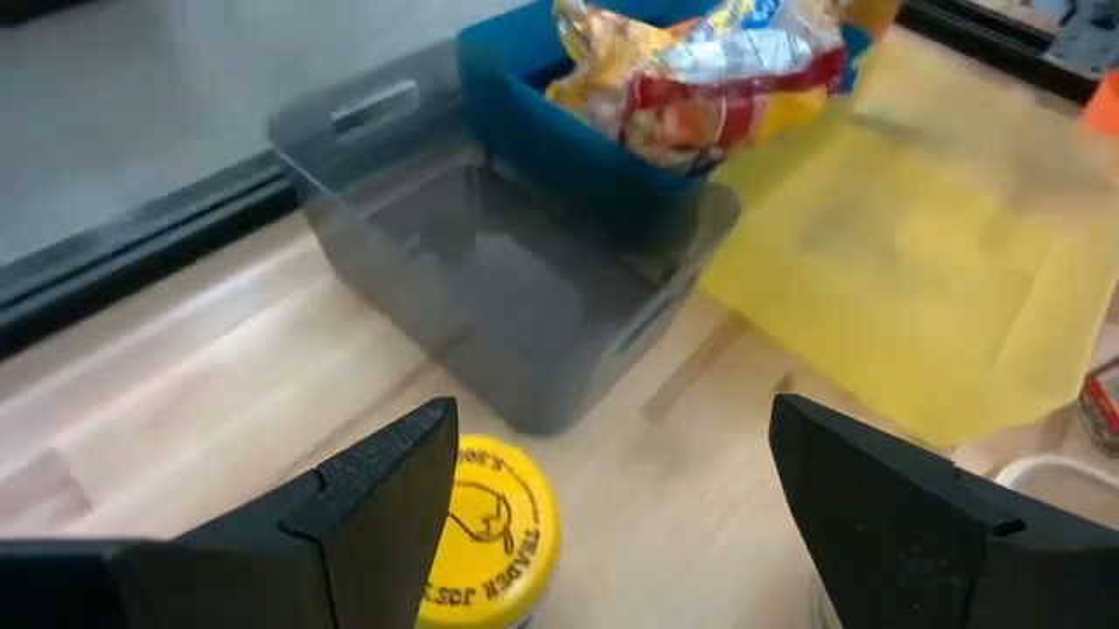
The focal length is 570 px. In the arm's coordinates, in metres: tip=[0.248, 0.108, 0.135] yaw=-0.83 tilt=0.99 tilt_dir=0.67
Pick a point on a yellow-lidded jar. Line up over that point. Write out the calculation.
Yellow-lidded jar: pixel (490, 535)
Where the gripper would land: (552, 588)
Offset right in the picture: about -0.024 m
Offset up in the picture: about -0.011 m (measured parallel to the ground, though from here the point appears above the landing spot)
Picture right, in the arm's axes = (cos(yaw), sin(yaw)) = (cos(-0.83), sin(-0.83)) = (0.675, -0.738)
Picture up, in the arm's axes = (-sin(yaw), cos(yaw)) = (0.738, 0.675)
Move = offset right * picture right + offset up * picture up = -0.024 * (0.675, -0.738) + (-0.011) * (0.738, 0.675) = (-0.024, 0.010) m
Goal = tip + move = (0.248, 0.108) + (-0.024, 0.010) = (0.224, 0.118) m
Distance to move = sqrt((-0.024)^2 + 0.010^2) = 0.026 m
Lined up to begin with (within 0.02 m)? 0.026 >= 0.02, so no
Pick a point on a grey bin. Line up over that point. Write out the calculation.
Grey bin: pixel (507, 299)
Where the gripper would land: (552, 588)
Offset right in the picture: about -0.026 m
Offset up in the picture: about 0.146 m
Picture right, in the arm's axes = (cos(yaw), sin(yaw)) = (cos(-0.83), sin(-0.83)) = (0.675, -0.738)
Picture up, in the arm's axes = (-sin(yaw), cos(yaw)) = (0.738, 0.675)
Move = offset right * picture right + offset up * picture up = -0.026 * (0.675, -0.738) + 0.146 * (0.738, 0.675) = (0.090, 0.118) m
Goal = tip + move = (0.248, 0.108) + (0.090, 0.118) = (0.338, 0.226) m
Distance to move = sqrt(0.090^2 + 0.118^2) = 0.148 m
Lined up to begin with (within 0.02 m)? 0.148 >= 0.02, so no
